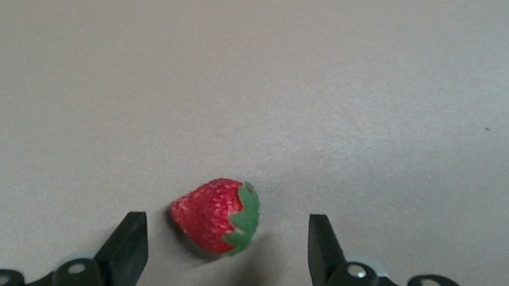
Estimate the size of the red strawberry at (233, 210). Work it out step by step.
Physical size ≈ 3.2 cm
Edges: (189, 236), (257, 197)
Size in pixels = sqrt((257 - 189)^2 + (236 - 197)^2) = 78 px
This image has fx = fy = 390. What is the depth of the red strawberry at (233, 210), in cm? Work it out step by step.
Distance = focal length * physical size / size in pixels = 390 * 3.2 / 78 = 16.0 cm
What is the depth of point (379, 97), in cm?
21.5
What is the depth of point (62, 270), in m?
0.11
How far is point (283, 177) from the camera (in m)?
0.19
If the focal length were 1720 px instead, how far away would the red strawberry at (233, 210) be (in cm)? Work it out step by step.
Distance = focal length * physical size / size in pixels = 1720 * 3.2 / 78 = 70.6 cm
